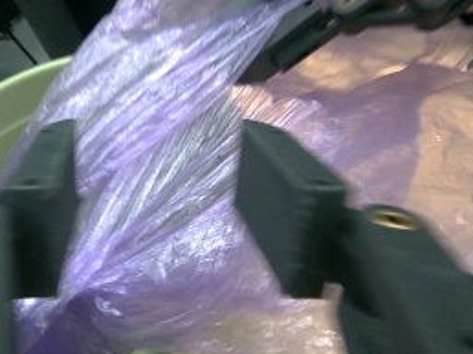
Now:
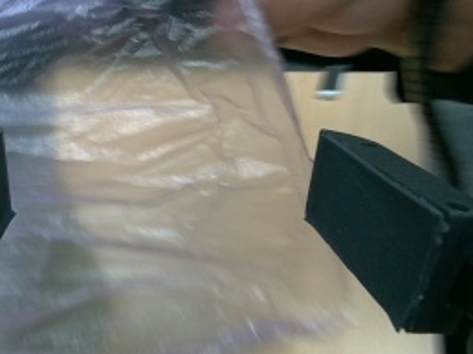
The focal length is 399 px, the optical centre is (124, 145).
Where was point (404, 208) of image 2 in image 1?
on the gripper
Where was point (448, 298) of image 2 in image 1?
on the gripper
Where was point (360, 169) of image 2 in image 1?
on the gripper
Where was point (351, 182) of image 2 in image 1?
on the gripper
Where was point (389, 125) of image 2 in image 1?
out of view
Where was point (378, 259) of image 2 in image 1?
on the gripper
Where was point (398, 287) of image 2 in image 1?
on the gripper
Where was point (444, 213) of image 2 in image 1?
on the gripper
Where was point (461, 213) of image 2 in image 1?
on the gripper
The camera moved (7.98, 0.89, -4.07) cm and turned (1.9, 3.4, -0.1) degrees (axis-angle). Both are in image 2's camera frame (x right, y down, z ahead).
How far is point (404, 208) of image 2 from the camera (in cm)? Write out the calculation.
Same point in image 1: it moves with the camera, so can't triangulate
Depth ~ 6.5 cm
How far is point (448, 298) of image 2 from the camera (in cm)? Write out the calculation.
Same point in image 1: it moves with the camera, so can't triangulate
Depth ~ 6.1 cm
